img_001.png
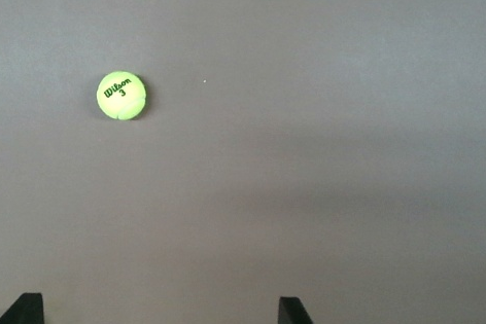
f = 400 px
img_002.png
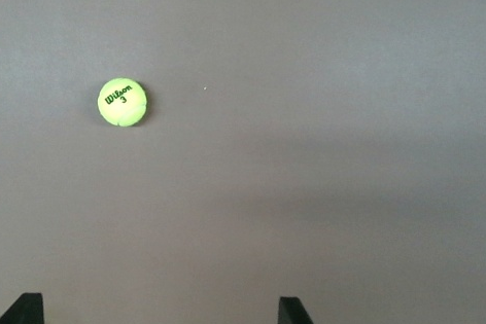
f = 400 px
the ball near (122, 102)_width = 3 inches
